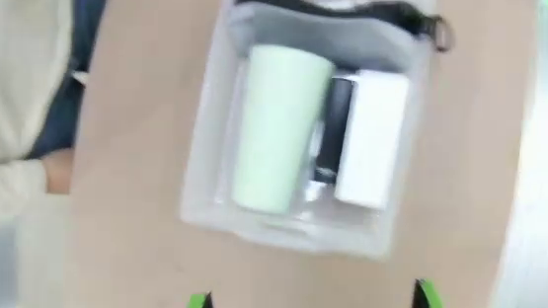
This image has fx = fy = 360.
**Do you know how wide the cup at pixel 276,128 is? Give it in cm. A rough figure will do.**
7cm

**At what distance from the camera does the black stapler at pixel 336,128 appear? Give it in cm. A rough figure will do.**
35cm

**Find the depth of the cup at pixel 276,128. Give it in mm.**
347mm

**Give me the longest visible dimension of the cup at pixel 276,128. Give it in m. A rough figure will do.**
0.17m

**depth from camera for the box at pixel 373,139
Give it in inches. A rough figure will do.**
13in

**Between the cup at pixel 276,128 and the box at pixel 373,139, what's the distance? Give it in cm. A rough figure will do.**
10cm

